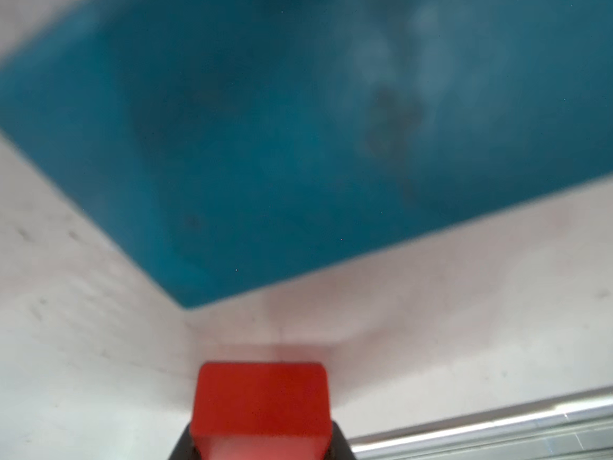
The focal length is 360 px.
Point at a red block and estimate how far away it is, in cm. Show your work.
Position in the image: (262, 411)
Edges: (191, 431), (330, 434)
Span in the image = sqrt((330 - 191)^2 + (434 - 431)^2) = 139 px
True span: about 3.1 cm
Depth = focal length * true span / span in the image = 360 * 3.1 / 139 = 8.0 cm
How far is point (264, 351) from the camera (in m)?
0.082
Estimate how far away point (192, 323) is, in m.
0.075
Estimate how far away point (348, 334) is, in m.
0.077
